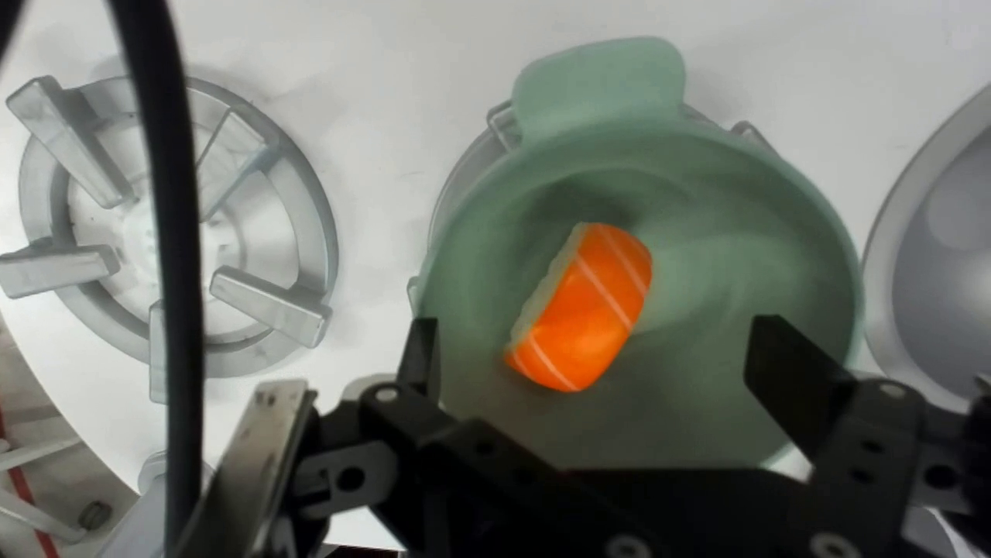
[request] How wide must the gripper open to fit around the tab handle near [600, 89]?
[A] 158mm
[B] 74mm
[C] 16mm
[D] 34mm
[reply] [C] 16mm
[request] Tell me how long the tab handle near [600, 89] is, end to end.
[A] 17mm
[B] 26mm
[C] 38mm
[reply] [C] 38mm
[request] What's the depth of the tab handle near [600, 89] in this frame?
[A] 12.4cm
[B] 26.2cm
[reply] [A] 12.4cm
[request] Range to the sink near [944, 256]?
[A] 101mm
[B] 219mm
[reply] [B] 219mm
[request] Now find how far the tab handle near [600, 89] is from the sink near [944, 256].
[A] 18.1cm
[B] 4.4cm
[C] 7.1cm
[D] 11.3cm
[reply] [A] 18.1cm
